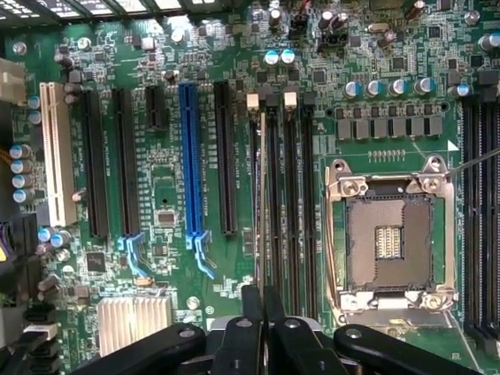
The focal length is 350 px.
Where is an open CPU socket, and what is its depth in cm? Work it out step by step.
Location: (389, 242)
Opposite edges: (387, 174), (392, 324)
Apparent size = sqrt((392 - 387)**2 + (324 - 174)**2) = 150 px
Actual size ~ 9.0 cm
Distance from the camera = focal length * actual size / apparent size = 350 * 9.0 / 150 = 21.0 cm
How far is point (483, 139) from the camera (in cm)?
20.1
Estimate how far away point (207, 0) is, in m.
0.193
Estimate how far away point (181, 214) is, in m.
0.218
